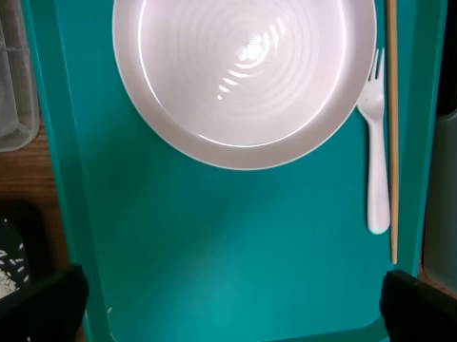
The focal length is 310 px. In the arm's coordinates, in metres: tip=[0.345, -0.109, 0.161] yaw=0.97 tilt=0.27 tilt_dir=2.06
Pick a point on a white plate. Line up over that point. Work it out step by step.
White plate: pixel (244, 69)
Going straight down, the gripper lands at: (208, 169)
Gap right in the image ≈ 0.028 m
Gap up in the image ≈ 0.078 m
Image right, in the arm's axes = (cos(yaw), sin(yaw)) = (cos(0.97), sin(0.97)) = (0.565, 0.825)
Image up, in the arm's axes = (-sin(yaw), cos(yaw)) = (-0.825, 0.565)
Move = gap right · image right + gap up · image up = 0.028 · (0.565, 0.825) + 0.078 · (-0.825, 0.565) = (-0.049, 0.067) m
Goal = tip + move = (0.345, -0.109) + (-0.049, 0.067) = (0.296, -0.042) m
Length of the move = √((-0.049)² + 0.067²) = 0.083 m
Lined up before the move (within 0.02 m)? 0.083 ≥ 0.02, so no
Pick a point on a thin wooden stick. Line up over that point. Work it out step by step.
Thin wooden stick: pixel (391, 76)
Going straight down, the gripper lands at: (208, 169)
Gap right in the image ≈ 0.149 m
Gap up in the image ≈ 0.077 m
Image right, in the arm's axes = (cos(yaw), sin(yaw)) = (cos(0.97), sin(0.97)) = (0.565, 0.825)
Image up, in the arm's axes = (-sin(yaw), cos(yaw)) = (-0.825, 0.565)
Move = gap right · image right + gap up · image up = 0.149 · (0.565, 0.825) + 0.077 · (-0.825, 0.565) = (0.021, 0.166) m
Goal = tip + move = (0.345, -0.109) + (0.021, 0.166) = (0.366, 0.057) m
Length of the move = √(0.021² + 0.166²) = 0.167 m
Lined up before the move (within 0.02 m)? 0.167 ≥ 0.02, so no
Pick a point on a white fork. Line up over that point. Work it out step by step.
White fork: pixel (370, 104)
Going straight down, the gripper lands at: (208, 169)
Gap right in the image ≈ 0.132 m
Gap up in the image ≈ 0.054 m
Image right, in the arm's axes = (cos(yaw), sin(yaw)) = (cos(0.97), sin(0.97)) = (0.565, 0.825)
Image up, in the arm's axes = (-sin(yaw), cos(yaw)) = (-0.825, 0.565)
Move = gap right · image right + gap up · image up = 0.132 · (0.565, 0.825) + 0.054 · (-0.825, 0.565) = (0.030, 0.139) m
Goal = tip + move = (0.345, -0.109) + (0.030, 0.139) = (0.375, 0.030) m
Length of the move = √(0.030² + 0.139²) = 0.142 m
Lined up before the move (within 0.02 m)? 0.142 ≥ 0.02, so no
